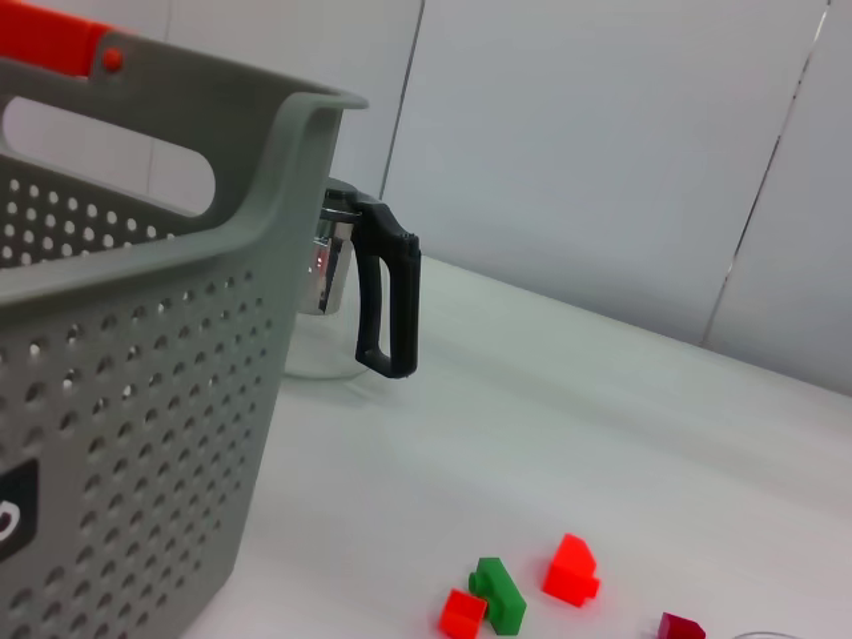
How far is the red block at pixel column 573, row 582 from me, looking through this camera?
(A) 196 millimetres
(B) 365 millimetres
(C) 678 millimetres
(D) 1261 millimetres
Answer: B
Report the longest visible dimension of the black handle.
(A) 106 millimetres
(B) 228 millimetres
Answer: A
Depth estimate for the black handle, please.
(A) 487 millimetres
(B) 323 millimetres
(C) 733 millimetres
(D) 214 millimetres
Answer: A
